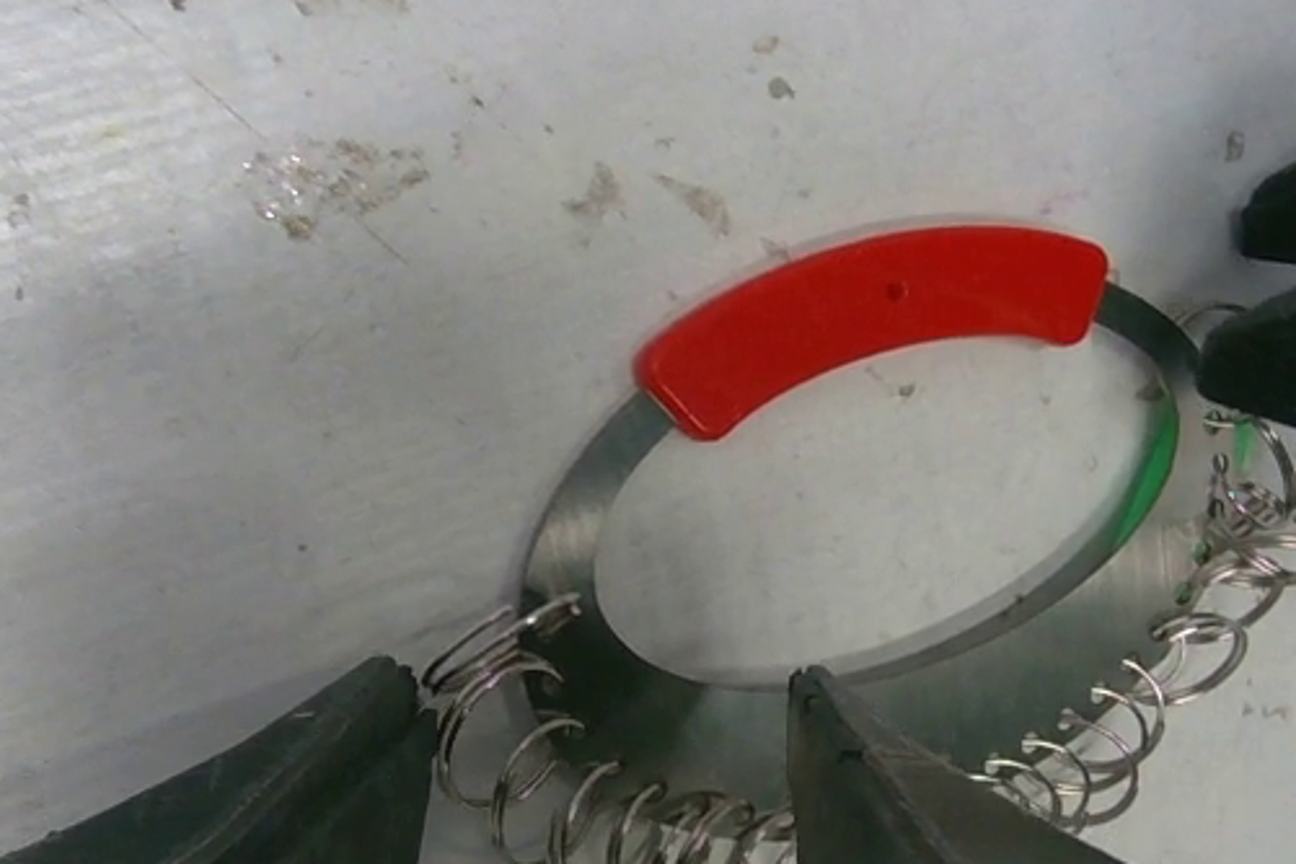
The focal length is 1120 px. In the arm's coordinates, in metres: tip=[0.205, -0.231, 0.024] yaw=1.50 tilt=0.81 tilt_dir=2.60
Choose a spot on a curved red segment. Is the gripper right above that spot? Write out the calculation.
Curved red segment: pixel (891, 291)
Spot straight below the gripper: (560, 657)
Gap right in the picture ≈ 0.053 m
Gap up in the picture ≈ 0.053 m
Picture right, in the arm's axes = (cos(yaw), sin(yaw)) = (cos(1.50), sin(1.50)) = (0.071, 0.997)
Picture up, in the arm's axes = (-sin(yaw), cos(yaw)) = (-0.997, 0.071)
Move = gap right × picture right + gap up × picture up = 0.053 × (0.071, 0.997) + 0.053 × (-0.997, 0.071) = (-0.049, 0.057) m
Target = tip + move = (0.205, -0.231) + (-0.049, 0.057) = (0.156, -0.174) m
Distance to move = √((-0.049)² + 0.057²) = 0.075 m
Lined up (within 0.02 m)? 0.075 ≥ 0.02, so no
